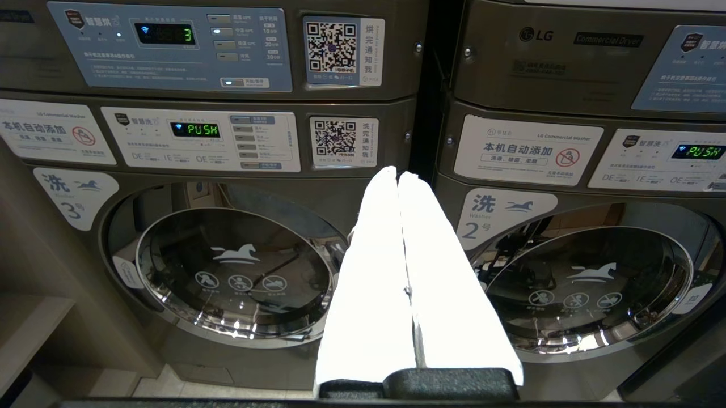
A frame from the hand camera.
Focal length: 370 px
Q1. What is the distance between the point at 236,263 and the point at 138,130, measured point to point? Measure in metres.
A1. 0.338 meters

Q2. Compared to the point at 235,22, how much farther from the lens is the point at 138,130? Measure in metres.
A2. 0.106 meters

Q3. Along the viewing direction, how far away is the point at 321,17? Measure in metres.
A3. 0.447 meters

